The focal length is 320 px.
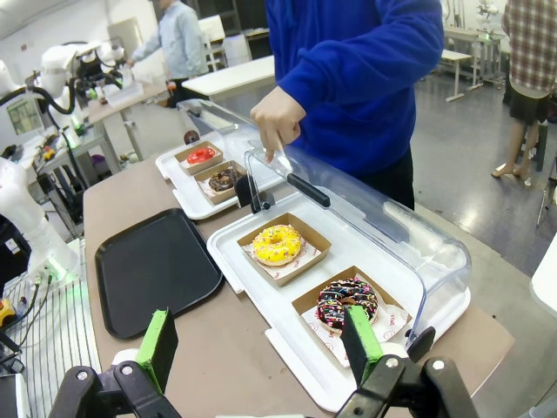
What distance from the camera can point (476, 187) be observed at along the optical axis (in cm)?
204.5

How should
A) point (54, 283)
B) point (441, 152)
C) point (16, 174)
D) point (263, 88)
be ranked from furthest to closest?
point (441, 152)
point (263, 88)
point (54, 283)
point (16, 174)

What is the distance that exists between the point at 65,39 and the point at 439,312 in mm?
4705

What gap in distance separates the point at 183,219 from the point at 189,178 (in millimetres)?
194

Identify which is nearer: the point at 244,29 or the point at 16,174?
the point at 16,174

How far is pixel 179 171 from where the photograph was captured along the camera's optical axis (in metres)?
0.959

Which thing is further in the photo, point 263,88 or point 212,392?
point 263,88

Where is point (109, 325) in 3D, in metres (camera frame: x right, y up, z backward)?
(-0.329, -0.212, -0.524)

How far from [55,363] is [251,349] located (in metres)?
0.546

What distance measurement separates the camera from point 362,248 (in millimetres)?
587

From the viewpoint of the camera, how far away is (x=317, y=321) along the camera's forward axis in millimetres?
467

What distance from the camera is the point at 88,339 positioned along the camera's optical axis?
63.1 cm

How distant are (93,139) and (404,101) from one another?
158.9 centimetres

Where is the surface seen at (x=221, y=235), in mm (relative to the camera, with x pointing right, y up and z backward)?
(-121, -42, -659)

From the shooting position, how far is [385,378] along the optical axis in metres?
0.081

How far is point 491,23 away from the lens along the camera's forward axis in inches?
128.67

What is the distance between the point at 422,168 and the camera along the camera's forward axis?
237.8 centimetres

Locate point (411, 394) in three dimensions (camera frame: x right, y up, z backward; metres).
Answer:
(0.043, -0.058, -0.084)

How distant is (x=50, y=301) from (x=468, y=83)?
17.324ft

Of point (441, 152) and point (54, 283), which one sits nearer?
point (54, 283)

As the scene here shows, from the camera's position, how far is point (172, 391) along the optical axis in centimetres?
41.8

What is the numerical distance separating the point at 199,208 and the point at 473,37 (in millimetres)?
4704

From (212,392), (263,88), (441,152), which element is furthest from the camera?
(441,152)
